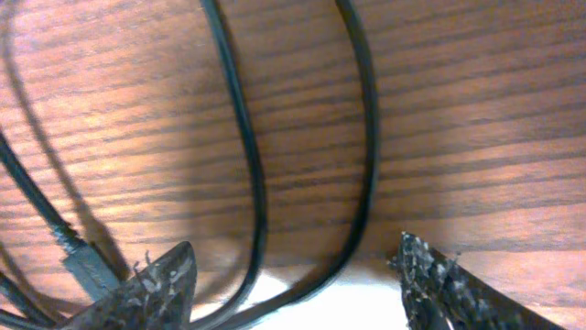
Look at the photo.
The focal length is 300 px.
* **the plug @ 86,264 left or right of hand:** left
* **the plug @ 86,264 forward offset from the fingertips along the approach axis:** 1.2 cm
